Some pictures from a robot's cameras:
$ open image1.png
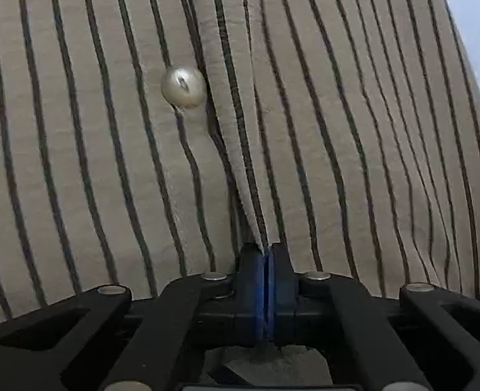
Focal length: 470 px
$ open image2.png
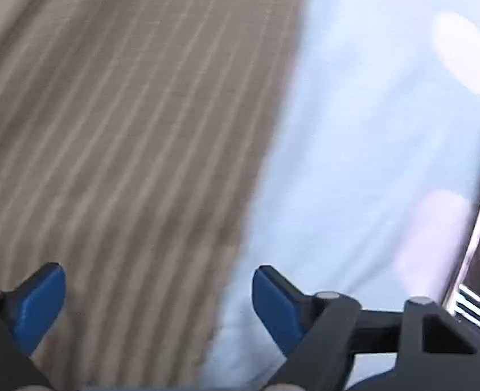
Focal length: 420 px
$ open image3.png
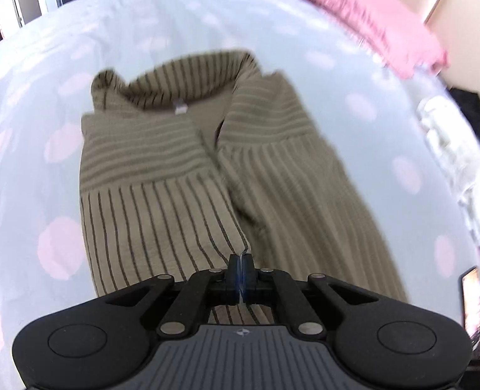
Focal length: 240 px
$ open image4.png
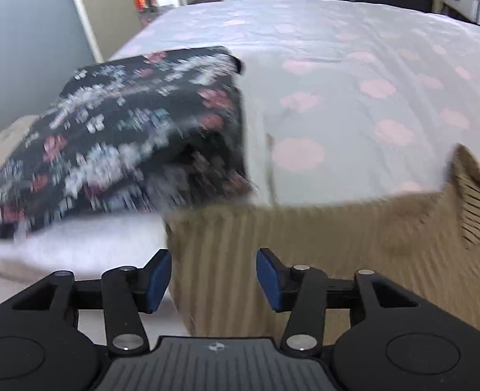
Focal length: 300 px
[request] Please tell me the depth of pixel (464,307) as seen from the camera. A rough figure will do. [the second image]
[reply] 23 cm
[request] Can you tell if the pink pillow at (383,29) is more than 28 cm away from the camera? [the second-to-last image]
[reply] yep
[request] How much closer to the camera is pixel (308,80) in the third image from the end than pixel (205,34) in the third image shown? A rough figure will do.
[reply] 15 cm
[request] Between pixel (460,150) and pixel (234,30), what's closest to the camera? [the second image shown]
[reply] pixel (234,30)
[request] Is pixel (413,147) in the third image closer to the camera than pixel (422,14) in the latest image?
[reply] yep
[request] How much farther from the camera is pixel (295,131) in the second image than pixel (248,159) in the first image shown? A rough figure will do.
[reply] 8 cm
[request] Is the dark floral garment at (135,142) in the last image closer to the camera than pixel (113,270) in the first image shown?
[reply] nope
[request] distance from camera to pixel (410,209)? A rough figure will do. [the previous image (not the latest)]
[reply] 27 cm
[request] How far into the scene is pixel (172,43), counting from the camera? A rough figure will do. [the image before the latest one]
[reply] 37 cm
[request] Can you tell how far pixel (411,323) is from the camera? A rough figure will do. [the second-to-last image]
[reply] 5 cm
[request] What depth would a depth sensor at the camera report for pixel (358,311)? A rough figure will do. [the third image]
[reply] 6 cm
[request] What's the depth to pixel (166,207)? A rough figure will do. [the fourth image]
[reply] 19 cm
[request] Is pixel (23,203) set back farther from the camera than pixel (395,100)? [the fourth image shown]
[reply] nope
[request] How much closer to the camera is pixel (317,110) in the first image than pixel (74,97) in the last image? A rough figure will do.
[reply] 8 cm
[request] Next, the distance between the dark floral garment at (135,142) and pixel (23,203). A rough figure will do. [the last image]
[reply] 10 cm
